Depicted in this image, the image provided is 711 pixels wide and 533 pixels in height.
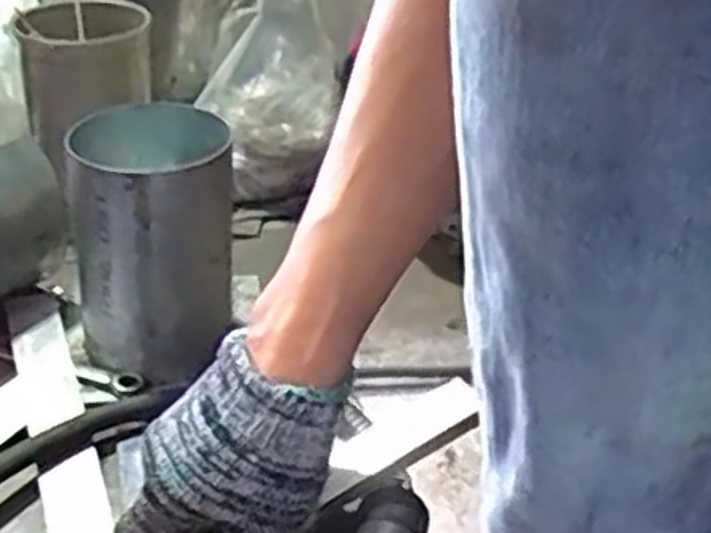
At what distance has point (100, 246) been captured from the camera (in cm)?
66.6

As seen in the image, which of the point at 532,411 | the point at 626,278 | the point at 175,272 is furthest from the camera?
the point at 175,272

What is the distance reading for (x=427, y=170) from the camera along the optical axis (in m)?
0.482

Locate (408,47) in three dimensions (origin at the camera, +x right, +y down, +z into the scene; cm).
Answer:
(2.3, -10.0, 46.7)

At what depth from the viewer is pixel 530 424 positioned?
308 mm

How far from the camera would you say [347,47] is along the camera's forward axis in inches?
38.73

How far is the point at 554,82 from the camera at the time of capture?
0.238m

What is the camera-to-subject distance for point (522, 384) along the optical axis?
0.994 ft

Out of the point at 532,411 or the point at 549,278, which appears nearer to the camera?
the point at 549,278

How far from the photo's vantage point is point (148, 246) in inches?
25.57

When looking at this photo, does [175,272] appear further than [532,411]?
Yes

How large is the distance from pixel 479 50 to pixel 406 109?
0.710ft

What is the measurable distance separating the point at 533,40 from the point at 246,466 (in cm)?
29.6

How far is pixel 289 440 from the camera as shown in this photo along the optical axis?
1.556 ft

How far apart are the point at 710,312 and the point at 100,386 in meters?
0.505

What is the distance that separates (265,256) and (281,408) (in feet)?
1.518

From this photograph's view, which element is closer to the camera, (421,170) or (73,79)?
(421,170)

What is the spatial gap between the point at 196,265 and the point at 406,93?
26.5cm

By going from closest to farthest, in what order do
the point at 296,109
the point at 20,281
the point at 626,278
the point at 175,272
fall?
the point at 626,278, the point at 175,272, the point at 20,281, the point at 296,109

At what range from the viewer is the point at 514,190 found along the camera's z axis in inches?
10.56

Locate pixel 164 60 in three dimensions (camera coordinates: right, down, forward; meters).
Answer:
(-0.192, -0.207, 0.996)

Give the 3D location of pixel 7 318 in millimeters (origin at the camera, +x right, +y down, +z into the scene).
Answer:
(-266, 39, 734)

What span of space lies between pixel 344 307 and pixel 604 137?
0.820 ft
